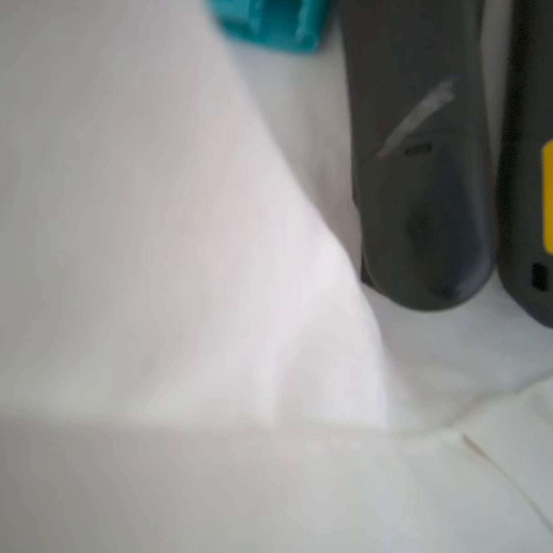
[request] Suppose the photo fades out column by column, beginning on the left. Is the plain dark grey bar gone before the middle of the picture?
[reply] no
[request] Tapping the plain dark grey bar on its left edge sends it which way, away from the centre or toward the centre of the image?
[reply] away from the centre
